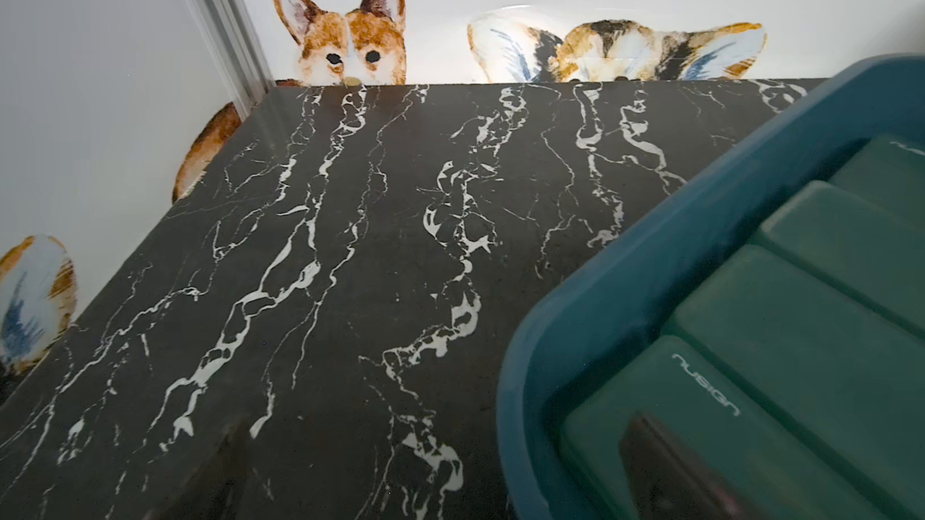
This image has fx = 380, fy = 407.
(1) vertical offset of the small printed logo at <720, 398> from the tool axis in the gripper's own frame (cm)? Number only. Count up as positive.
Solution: -3.7
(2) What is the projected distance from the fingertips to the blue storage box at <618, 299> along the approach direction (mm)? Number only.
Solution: 65
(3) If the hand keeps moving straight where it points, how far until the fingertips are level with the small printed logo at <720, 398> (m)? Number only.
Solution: 0.040
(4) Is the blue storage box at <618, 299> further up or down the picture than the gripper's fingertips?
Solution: up
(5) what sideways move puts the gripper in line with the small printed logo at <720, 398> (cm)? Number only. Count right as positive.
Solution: 10.8
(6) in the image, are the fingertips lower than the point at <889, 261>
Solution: yes
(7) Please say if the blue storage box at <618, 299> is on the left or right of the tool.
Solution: right
